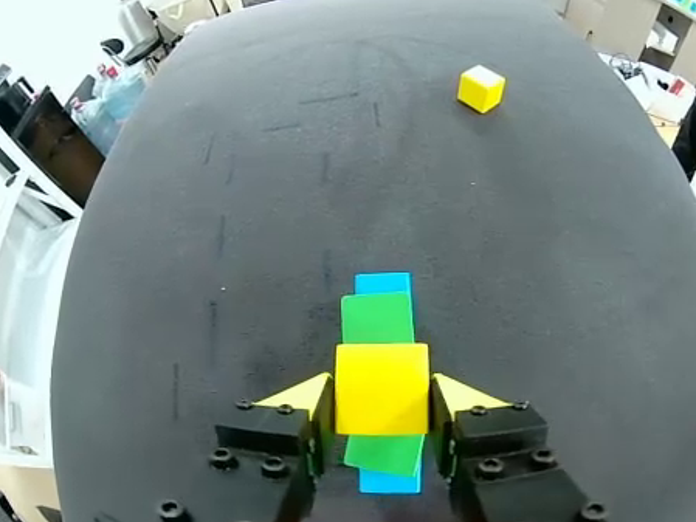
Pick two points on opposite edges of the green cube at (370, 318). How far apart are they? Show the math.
Physical span ≈ 3.0 cm
Endpoints: (341, 318), (411, 318)
Apparent span = 411 − 341 = 70 px
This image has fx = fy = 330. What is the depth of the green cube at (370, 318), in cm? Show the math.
Depth = focal length × physical span ÷ apparent span = 330 × 3.0 ÷ 70 = 14.1 cm
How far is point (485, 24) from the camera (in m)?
0.360
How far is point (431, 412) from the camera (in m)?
0.103
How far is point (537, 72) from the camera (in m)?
0.306
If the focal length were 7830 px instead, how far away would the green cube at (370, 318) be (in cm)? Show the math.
Depth = focal length × physical span ÷ apparent span = 7830 × 3.0 ÷ 70 = 335.6 cm
